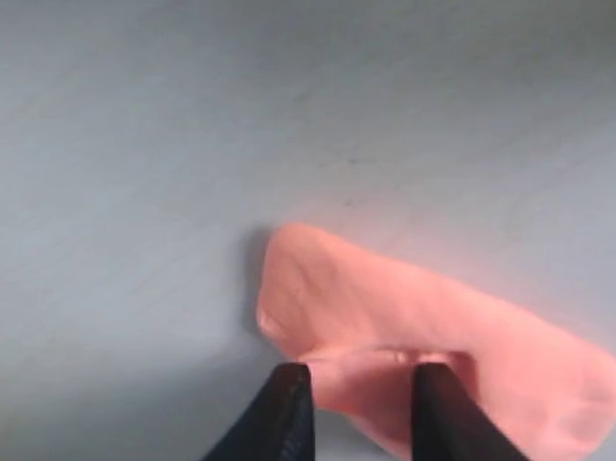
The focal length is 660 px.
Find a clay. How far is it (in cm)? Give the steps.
Position in the image: (357, 314)
Opposite edges: (259, 301), (603, 439)
Span in the image = sqrt((603 - 259)^2 + (439 - 301)^2) = 371 px
Real span: about 7.3 cm
Depth = focal length * real span / span in the image = 660 * 7.3 / 371 = 13.0 cm
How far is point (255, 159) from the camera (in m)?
0.122
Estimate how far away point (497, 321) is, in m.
0.120
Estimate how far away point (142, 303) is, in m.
0.137
